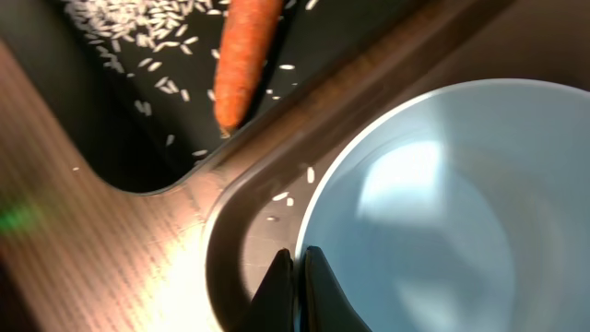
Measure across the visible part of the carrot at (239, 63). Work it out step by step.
True size ≈ 1.9 cm
Edges: (219, 57), (261, 70)
Apparent size = √((261 - 219)² + (70 - 57)²) = 44 px
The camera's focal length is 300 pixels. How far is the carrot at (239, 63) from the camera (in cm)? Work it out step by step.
Distance from the camera = focal length × true size / apparent size = 300 × 1.9 / 44 = 13.0 cm
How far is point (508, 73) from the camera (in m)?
0.128
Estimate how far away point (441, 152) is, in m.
0.121
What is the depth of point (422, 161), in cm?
12.2
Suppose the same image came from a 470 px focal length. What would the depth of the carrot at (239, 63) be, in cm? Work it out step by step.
Distance from the camera = focal length × true size / apparent size = 470 × 1.9 / 44 = 20.3 cm
